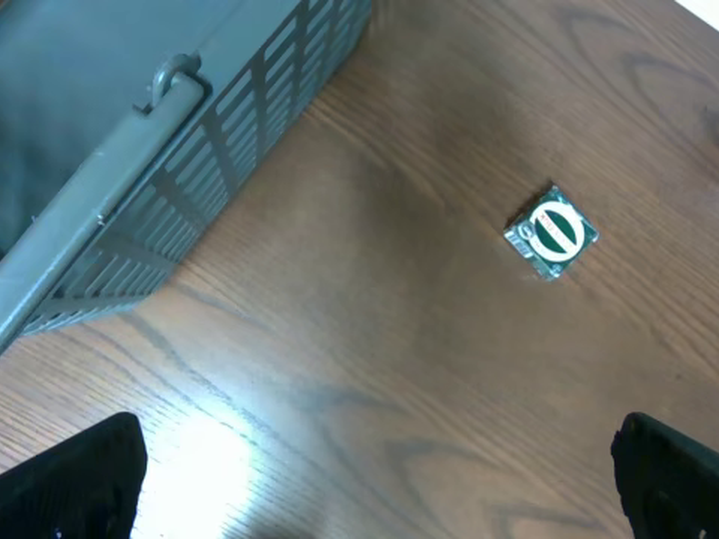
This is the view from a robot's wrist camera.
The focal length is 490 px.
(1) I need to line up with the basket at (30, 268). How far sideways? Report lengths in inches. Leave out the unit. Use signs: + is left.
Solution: 4.4
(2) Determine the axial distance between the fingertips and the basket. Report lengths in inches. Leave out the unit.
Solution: 2.8
